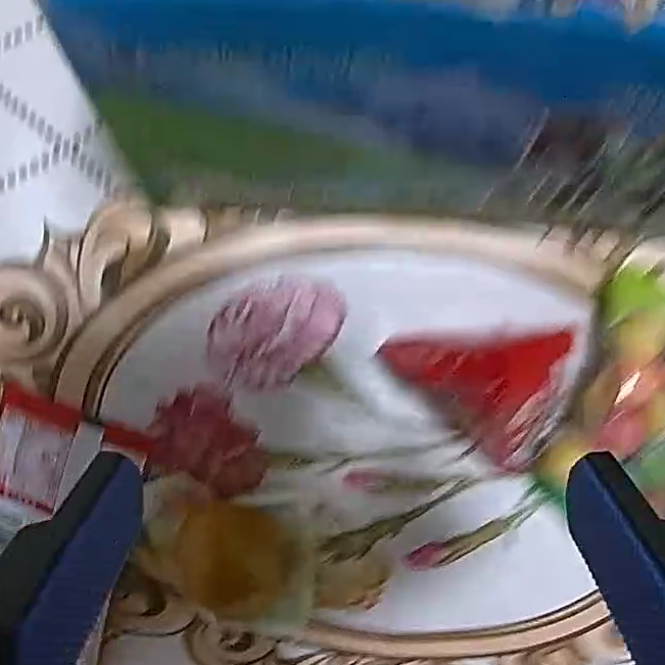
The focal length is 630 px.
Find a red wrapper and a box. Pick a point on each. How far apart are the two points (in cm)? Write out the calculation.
Red wrapper: at (488, 379), depth ≈ 19.1 cm
Box: at (550, 125), depth ≈ 12.9 cm
Offset across the image ≈ 6.5 cm
Depth offset = 19.1 - 12.9 = 6.2 cm
Distance = √(offset across the image² + depth offset²) = √(6.5² + 6.2²) = 9.0 cm
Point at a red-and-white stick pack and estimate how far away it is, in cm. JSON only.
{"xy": [31, 482], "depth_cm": 18.1}
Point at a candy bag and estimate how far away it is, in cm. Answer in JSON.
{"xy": [664, 409], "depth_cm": 18.8}
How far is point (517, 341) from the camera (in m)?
0.191
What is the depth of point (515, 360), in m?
0.191
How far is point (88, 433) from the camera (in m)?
0.186
